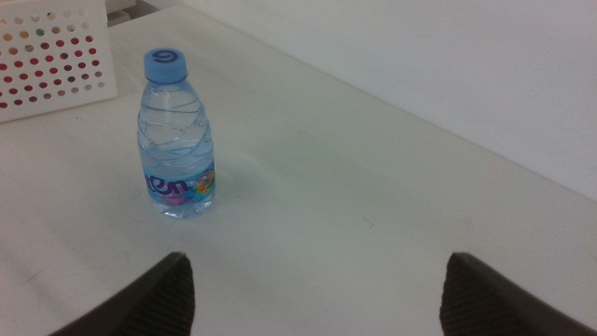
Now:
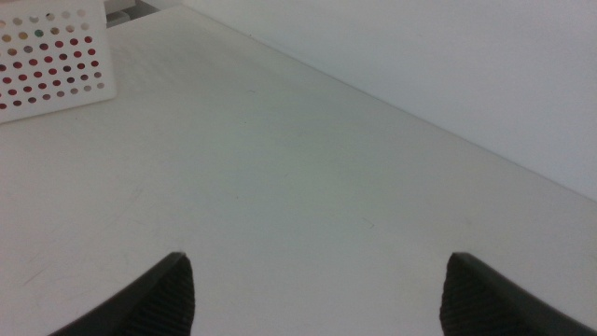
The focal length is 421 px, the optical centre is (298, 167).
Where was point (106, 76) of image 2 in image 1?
[107, 75]
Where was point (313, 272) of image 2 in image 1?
[314, 271]
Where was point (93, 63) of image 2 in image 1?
[94, 63]
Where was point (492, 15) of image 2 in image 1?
[493, 15]
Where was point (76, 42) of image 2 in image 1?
[76, 41]
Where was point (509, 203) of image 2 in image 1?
[510, 204]
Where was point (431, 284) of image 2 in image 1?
[431, 284]
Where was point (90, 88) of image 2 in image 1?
[90, 87]
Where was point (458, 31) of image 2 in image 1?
[459, 31]
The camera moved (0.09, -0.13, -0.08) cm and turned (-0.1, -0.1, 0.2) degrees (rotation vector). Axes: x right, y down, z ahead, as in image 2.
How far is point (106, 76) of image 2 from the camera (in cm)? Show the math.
Same point in image 1: (107, 75)
Lens distortion: small
With the camera's turn undone = (107, 75) rotated by (0.1, 0.1, -0.2) degrees = (107, 75)
Parallax in x = 107 - 106 = 1 px, too small to triangulate
Estimated depth ~ 54.9 cm
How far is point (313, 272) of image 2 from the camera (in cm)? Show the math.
Same point in image 1: (314, 271)
Lens distortion: small
With the camera's turn undone = (314, 271) rotated by (0.1, 0.1, -0.2) degrees = (315, 270)
Parallax in x = 315 - 313 = 2 px, too small to triangulate
Estimated depth ~ 40.0 cm
